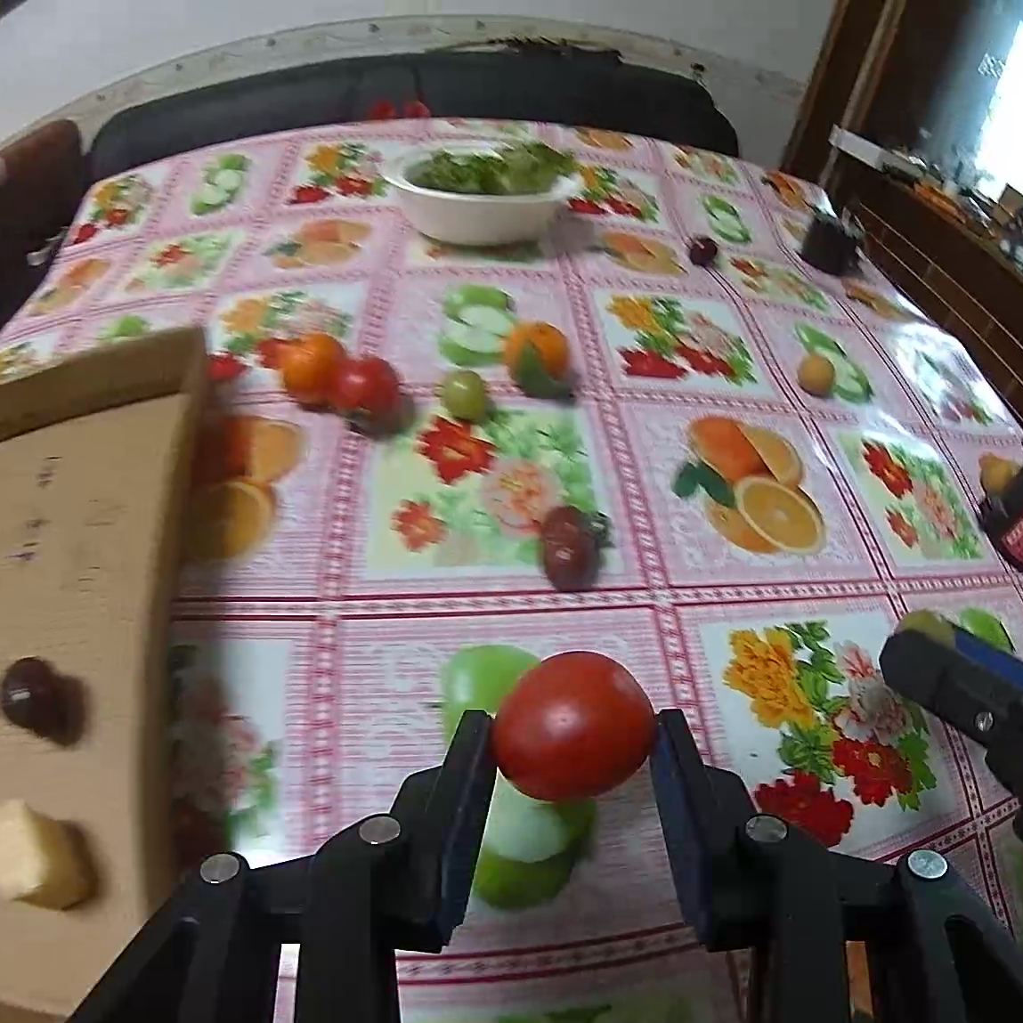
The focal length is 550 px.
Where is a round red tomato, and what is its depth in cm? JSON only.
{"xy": [572, 737], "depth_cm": 10.4}
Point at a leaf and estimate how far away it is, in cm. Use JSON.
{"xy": [535, 371], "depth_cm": 24.3}
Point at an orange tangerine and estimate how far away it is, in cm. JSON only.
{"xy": [312, 366], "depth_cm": 21.5}
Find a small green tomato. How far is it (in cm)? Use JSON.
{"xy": [464, 393], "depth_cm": 23.3}
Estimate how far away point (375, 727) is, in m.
0.163
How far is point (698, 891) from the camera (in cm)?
7.0
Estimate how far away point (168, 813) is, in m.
0.124
